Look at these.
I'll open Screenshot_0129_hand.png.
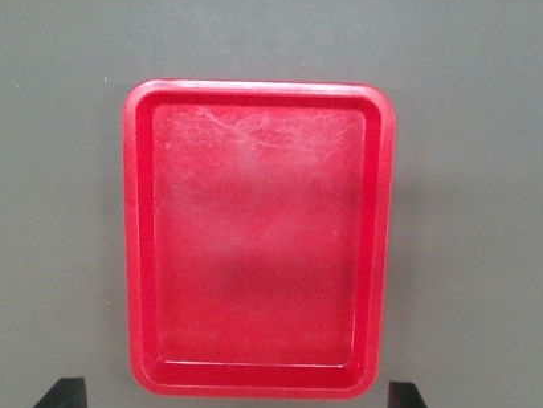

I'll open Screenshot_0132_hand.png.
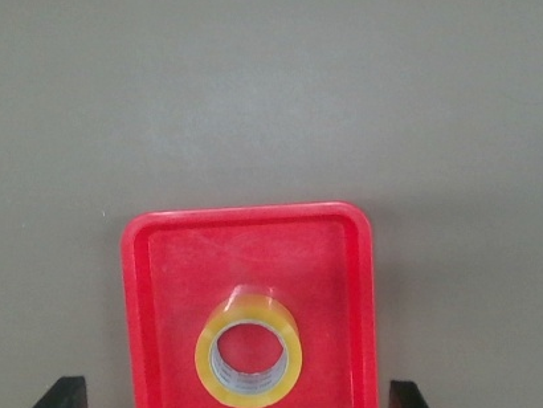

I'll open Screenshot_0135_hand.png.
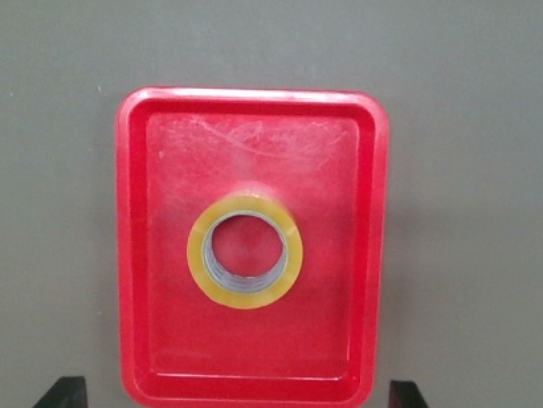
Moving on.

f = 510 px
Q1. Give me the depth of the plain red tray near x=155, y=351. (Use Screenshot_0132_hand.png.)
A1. 57.5 centimetres

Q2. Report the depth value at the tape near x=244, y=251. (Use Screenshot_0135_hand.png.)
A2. 54.2 centimetres

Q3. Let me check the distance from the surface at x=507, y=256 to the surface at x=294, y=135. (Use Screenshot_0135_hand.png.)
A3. 26.1 centimetres

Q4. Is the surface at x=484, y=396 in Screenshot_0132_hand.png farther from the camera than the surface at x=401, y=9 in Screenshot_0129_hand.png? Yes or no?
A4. yes

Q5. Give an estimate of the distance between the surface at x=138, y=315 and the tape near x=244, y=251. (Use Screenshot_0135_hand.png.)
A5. 12.9 centimetres

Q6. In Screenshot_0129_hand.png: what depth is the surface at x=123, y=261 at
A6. 55.5 centimetres

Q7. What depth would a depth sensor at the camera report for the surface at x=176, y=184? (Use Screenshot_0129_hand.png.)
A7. 53.6 centimetres

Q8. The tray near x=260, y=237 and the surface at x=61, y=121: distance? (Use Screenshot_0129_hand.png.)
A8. 23.8 centimetres

